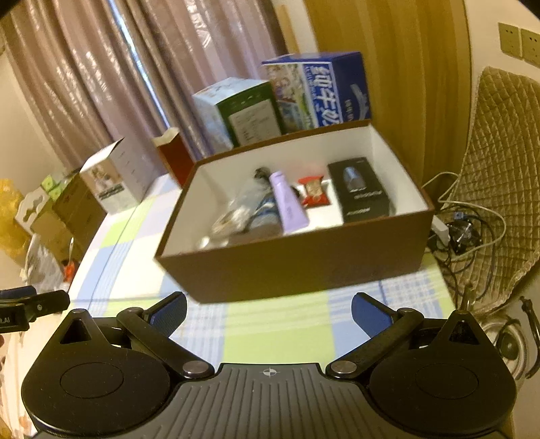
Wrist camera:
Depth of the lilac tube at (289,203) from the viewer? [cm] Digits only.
43.2
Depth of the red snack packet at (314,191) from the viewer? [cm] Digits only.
44.7
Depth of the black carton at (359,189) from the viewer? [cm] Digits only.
38.2
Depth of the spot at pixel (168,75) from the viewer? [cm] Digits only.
115.6
